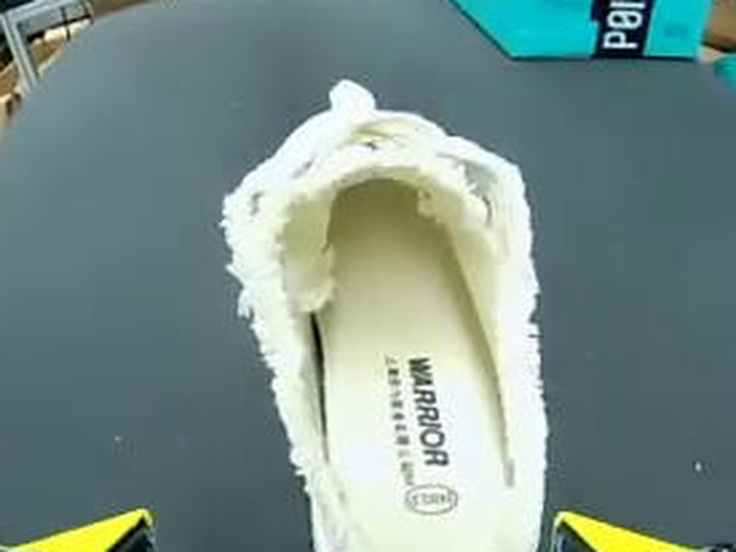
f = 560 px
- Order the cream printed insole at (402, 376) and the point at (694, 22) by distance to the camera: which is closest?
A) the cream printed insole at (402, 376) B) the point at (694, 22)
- A
